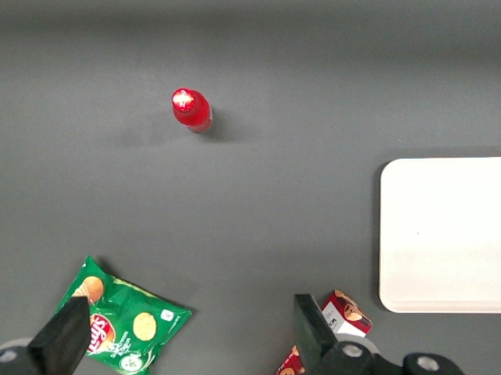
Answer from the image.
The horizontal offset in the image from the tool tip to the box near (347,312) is 21.6 centimeters to the right.
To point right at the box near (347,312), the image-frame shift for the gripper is down.
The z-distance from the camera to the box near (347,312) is 52.7 centimeters.
